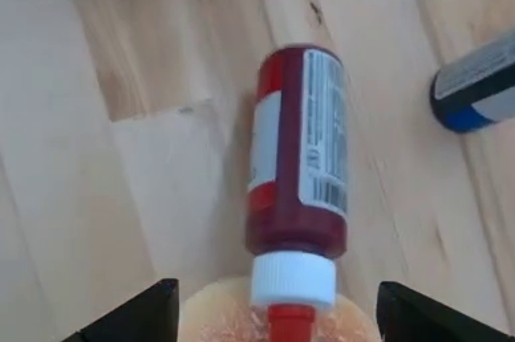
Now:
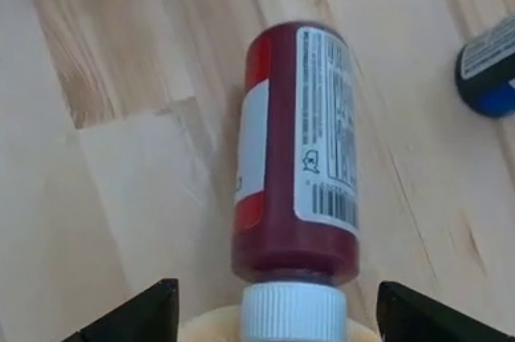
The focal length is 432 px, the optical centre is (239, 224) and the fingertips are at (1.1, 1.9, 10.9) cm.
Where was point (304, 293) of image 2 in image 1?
[303, 261]
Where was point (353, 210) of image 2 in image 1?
[344, 199]
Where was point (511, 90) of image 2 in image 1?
[473, 111]
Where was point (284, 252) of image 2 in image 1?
[289, 229]
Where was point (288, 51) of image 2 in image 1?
[297, 69]
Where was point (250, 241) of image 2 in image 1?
[260, 220]
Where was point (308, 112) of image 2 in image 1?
[311, 119]
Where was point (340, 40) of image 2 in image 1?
[337, 61]
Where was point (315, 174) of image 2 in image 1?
[316, 169]
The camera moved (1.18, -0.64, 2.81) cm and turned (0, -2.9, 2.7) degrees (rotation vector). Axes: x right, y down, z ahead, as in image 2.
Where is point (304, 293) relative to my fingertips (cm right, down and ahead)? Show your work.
Match in image 1: (303, 261)
Lens distortion: small
Without the rotation = (303, 261) rotated by (0, 2.9, -2.7) degrees = (327, 258)
Shift in y = 258 - 293 = -35 px
Pixels from centre = 258 - 224 = 34 px
Depth = (focal length * move down - pixels from centre * move ahead) / shift = (432 * (-0.64) - 34 * 2.81) / (-35) = (-276.48 - 95.54) / (-35) = -372.02 / (-35) = 10.6 cm
Right of the camera = (x - centre x) * depth / focal length = (304 - 239) * 10.6 / 432 = 1.6 cm
Down from the camera = (y - centre y) * depth / focal length = (293 - 224) * 10.6 / 432 = 1.7 cm
Offset = (right, down, depth) - fingertips = (1.6, 1.7, 10.6) - (1.1, 1.9, 10.9) = (0.5, -0.2, -0.3) cm
If I closed now, would that point be between the fingertips? yes
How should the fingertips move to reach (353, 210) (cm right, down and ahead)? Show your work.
Match in image 1: (344, 199)
Lens distortion: small
Without the rotation = (344, 199) rotated by (0, 2.9, -2.7) degrees = (366, 193)
Shift in y = 193 - 210 = -17 px
Pixels from centre = 193 - 224 = -31 px
Depth = (focal length * move down - pixels from centre * move ahead) / shift = (432 * (-0.64) - (-31) * 2.81) / (-17) = (-276.48 - (-87.11)) / (-17) = -189.37 / (-17) = 11.1 cm
Right of the camera = (x - centre x) * depth / focal length = (353 - 239) * 11.1 / 432 = 2.9 cm
Down from the camera = (y - centre y) * depth / focal length = (210 - 224) * 11.1 / 432 = -0.4 cm
Offset = (right, down, depth) - fingertips = (2.9, -0.4, 11.1) - (1.1, 1.9, 10.9) = (1.8, -2.3, 0.2) cm
If I closed now, would that point be between the fingertips? no
